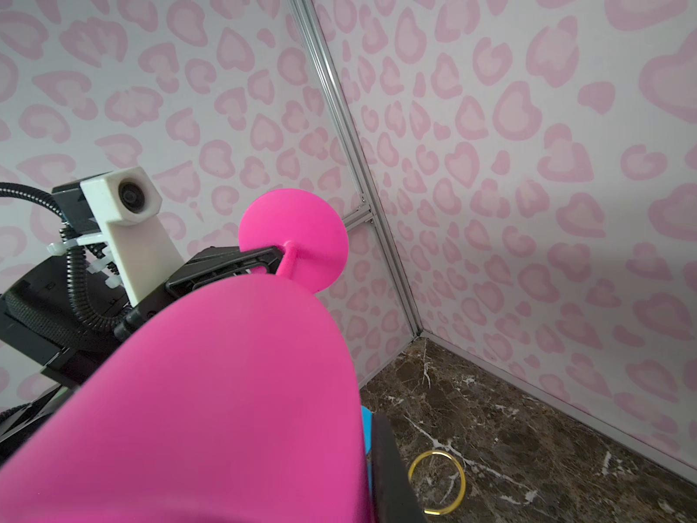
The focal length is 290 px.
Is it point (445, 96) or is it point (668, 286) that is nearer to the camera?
point (668, 286)

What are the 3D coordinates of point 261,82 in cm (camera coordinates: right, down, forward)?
(-18.5, -36.1, 64.2)

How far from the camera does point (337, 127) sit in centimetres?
72.0

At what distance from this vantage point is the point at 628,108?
0.30 m

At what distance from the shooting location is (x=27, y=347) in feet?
0.77

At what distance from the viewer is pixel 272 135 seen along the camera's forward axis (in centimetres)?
66.8

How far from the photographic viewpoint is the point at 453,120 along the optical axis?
489mm

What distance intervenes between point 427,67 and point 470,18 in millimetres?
96

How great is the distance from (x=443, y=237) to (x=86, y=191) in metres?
0.59

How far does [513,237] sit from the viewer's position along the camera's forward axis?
491mm

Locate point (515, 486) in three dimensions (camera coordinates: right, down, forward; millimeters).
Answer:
(279, 349, 468)

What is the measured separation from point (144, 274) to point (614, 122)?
48.3cm

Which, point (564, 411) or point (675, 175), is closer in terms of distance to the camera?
point (675, 175)

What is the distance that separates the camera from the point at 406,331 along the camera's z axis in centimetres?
92.9

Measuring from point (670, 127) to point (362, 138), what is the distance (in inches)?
21.50

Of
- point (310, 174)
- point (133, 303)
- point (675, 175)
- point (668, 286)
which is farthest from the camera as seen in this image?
point (310, 174)

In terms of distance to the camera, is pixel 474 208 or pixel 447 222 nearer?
pixel 474 208

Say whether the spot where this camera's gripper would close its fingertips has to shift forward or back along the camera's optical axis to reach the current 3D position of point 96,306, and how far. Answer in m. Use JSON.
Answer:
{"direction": "forward", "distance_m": 0.141}

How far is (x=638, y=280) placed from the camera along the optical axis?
36.3cm

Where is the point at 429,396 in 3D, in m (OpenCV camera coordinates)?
(0.194, 0.299, 0.680)

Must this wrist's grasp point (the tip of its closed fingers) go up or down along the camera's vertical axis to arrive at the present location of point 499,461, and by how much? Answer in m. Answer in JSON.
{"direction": "down", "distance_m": 0.285}

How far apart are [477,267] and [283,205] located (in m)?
0.51

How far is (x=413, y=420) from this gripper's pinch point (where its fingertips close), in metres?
0.64

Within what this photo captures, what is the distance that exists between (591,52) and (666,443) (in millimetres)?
544

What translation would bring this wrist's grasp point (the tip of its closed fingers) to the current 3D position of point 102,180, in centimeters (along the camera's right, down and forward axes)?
(-15.2, -9.7, 9.1)

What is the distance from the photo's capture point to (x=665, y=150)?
0.959 ft

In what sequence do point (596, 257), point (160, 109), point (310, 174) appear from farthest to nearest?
point (310, 174), point (160, 109), point (596, 257)
